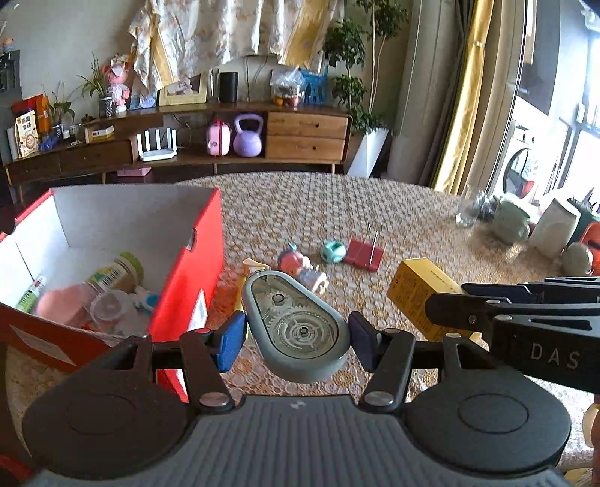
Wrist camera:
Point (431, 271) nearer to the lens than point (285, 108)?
Yes.
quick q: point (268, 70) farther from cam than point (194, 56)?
Yes.
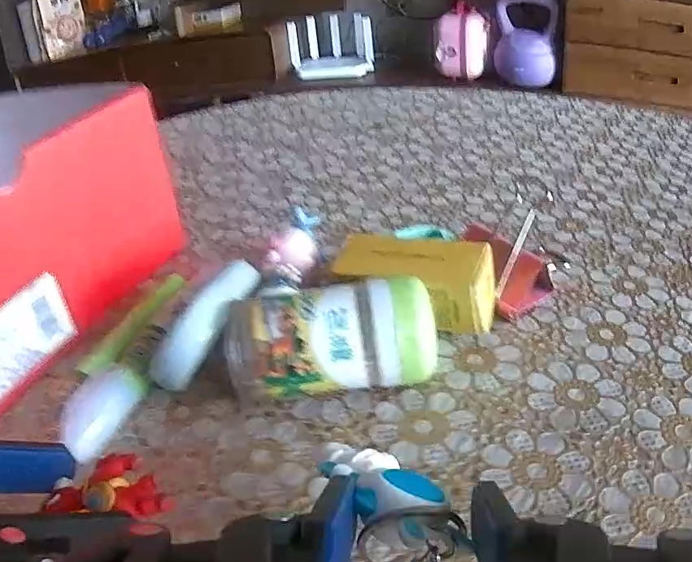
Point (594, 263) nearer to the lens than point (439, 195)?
Yes.
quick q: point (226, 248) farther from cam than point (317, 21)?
No.
